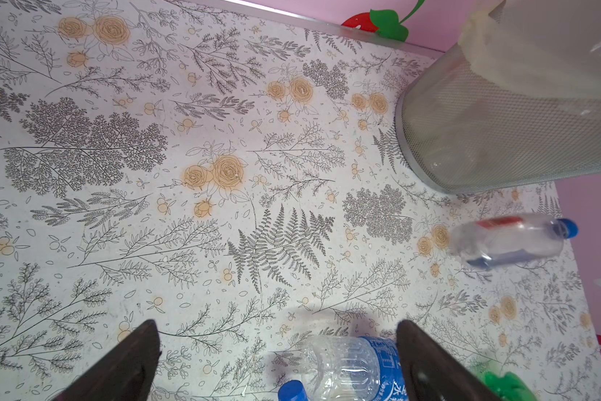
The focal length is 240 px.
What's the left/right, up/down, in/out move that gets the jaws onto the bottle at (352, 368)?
right: 7.8cm / down: 19.6cm / forward: 9.5cm
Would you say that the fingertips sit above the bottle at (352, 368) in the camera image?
yes
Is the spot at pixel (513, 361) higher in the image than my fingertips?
no
